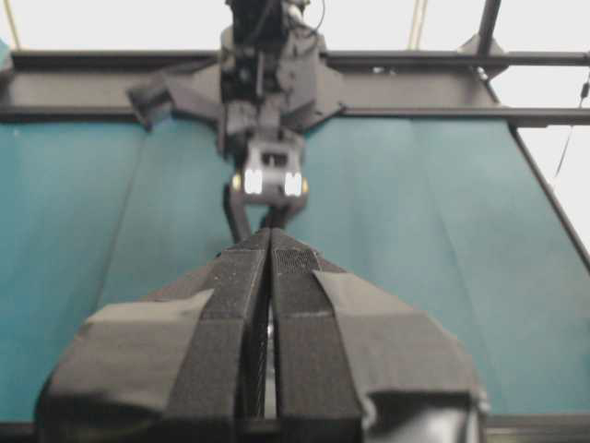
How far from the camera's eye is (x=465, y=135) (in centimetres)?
71.0

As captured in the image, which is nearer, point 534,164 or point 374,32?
point 534,164

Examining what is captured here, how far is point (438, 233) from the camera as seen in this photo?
568 millimetres

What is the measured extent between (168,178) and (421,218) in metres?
0.271

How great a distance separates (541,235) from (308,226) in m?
0.227

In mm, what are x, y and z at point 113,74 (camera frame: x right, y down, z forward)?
(-240, -203, 828)

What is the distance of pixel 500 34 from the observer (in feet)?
2.945

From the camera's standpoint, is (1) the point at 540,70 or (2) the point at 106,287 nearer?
(2) the point at 106,287

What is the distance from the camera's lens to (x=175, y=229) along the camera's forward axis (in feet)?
1.868

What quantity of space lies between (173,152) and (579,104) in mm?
535

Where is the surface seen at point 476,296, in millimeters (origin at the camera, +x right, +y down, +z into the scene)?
(166, 68, 505)

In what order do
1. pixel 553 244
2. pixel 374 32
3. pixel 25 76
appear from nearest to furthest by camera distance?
pixel 553 244 < pixel 25 76 < pixel 374 32

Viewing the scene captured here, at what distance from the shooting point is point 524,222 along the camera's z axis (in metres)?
0.583

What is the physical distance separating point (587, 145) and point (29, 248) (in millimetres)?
657

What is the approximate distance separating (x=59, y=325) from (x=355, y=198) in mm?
308

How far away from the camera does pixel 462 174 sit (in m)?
0.645

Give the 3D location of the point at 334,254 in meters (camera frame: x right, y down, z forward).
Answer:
(0.047, 0.033, 0.545)

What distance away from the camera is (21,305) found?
0.492 metres

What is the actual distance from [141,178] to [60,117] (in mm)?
174

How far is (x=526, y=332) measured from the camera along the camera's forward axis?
475 millimetres

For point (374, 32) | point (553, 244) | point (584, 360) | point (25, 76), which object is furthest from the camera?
point (374, 32)

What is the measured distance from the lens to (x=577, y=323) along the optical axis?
0.483 m

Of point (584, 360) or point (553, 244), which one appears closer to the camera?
point (584, 360)
